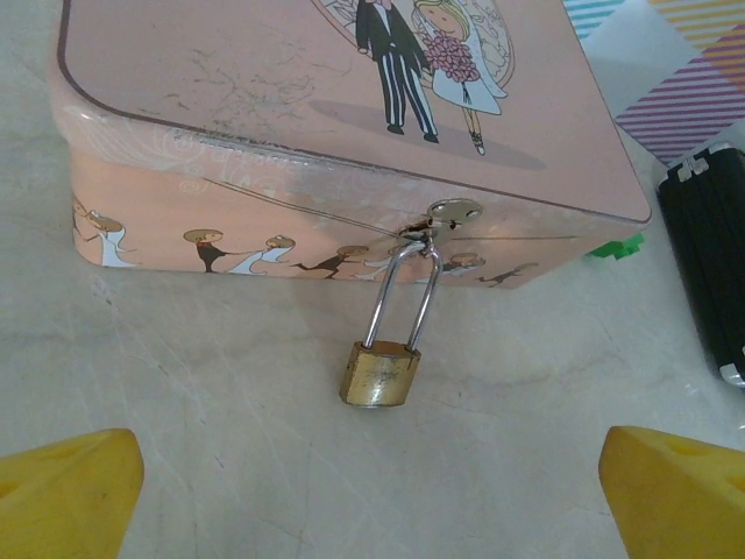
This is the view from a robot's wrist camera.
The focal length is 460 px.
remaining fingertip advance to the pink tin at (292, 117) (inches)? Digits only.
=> 2.8
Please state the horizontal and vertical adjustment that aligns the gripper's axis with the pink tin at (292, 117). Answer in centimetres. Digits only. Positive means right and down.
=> (-2.2, -5.7)
